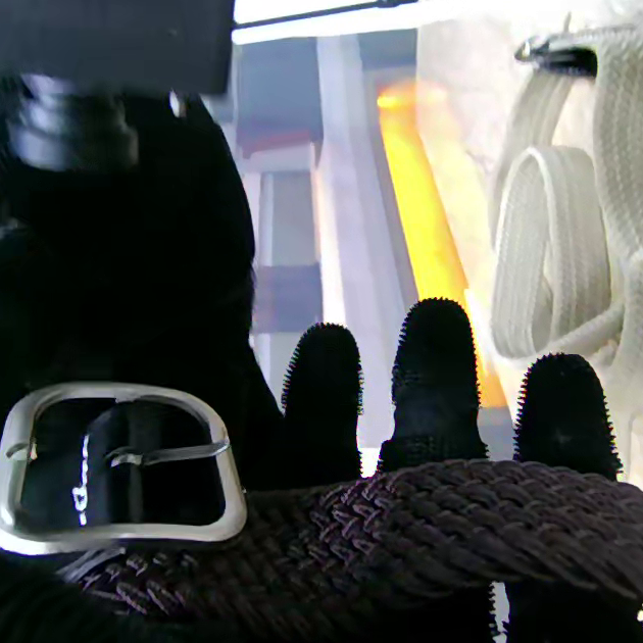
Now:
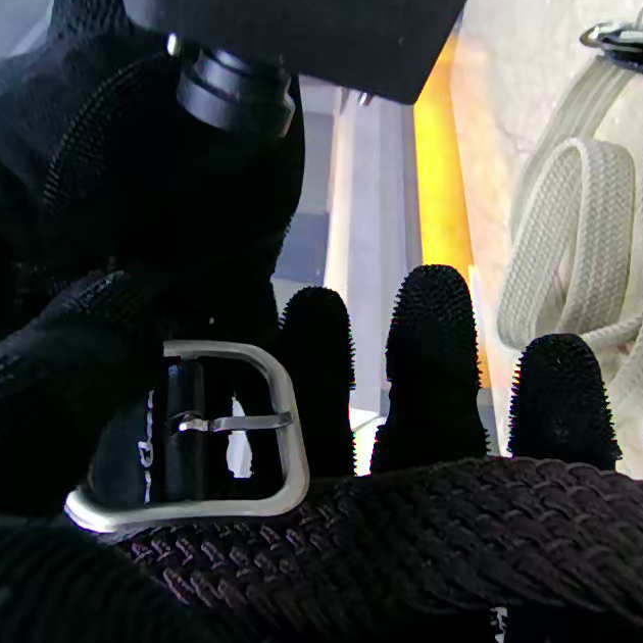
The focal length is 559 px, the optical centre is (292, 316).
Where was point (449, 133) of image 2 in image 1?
[424, 168]
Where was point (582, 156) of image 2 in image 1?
[540, 163]
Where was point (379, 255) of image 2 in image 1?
[373, 294]
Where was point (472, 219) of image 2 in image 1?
[458, 245]
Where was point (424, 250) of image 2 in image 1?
[417, 282]
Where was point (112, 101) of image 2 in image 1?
moved
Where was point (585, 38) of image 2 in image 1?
[519, 55]
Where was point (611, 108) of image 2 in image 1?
[561, 115]
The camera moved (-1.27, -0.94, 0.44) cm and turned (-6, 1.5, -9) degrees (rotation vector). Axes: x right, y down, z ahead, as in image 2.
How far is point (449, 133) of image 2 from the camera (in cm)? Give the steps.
Same point in image 1: (424, 168)
Lens distortion: small
With the camera's turn undone = (424, 168) rotated by (6, -1.5, 9) degrees = (439, 127)
Shift in x = 439 − 449 = -10 px
Pixels from centre = 439 − 292 = 147 px
Depth = (focal length × move right − pixels from centre × move ahead) / shift = (559 × (-1.27) − 147 × 0.44) / (-10) = (-709.93 − 64.68) / (-10) = -774.61 / (-10) = 77.5 cm
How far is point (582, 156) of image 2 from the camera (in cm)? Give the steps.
Same point in image 1: (540, 163)
Lens distortion: small
With the camera's turn undone = (540, 163) rotated by (6, -1.5, 9) degrees = (556, 142)
Shift in x = 556 − 582 = -26 px
Pixels from centre = 556 − 292 = 264 px
Depth = (focal length × move right − pixels from centre × move ahead) / shift = (559 × (-1.27) − 264 × 0.44) / (-26) = (-709.93 − 116.16) / (-26) = -826.09 / (-26) = 31.8 cm
